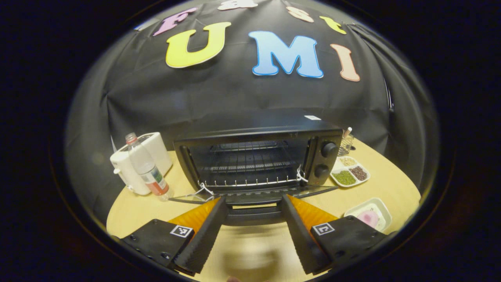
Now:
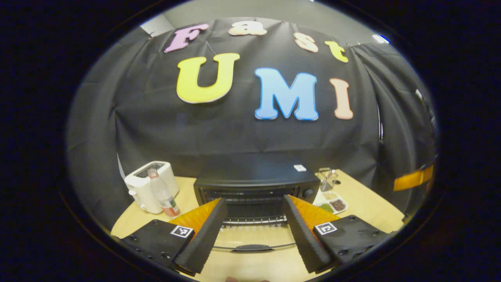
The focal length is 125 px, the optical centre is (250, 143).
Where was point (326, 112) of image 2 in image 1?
[331, 73]
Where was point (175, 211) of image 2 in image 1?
[162, 188]
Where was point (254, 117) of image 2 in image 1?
[251, 74]
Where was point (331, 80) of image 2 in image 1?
[332, 45]
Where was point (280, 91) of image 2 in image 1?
[278, 50]
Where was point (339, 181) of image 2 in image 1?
[354, 147]
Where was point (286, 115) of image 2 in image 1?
[288, 71]
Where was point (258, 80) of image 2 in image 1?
[253, 41]
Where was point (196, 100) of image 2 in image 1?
[186, 64]
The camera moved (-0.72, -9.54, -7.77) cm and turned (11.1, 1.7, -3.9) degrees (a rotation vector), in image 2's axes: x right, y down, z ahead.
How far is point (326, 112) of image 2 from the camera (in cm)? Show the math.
Match in image 1: (331, 73)
Lens distortion: too large to triangulate
Estimated depth ≈ 61.5 cm
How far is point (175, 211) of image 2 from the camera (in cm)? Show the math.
Match in image 1: (162, 188)
Lens distortion: too large to triangulate
Estimated depth ≈ 29.7 cm
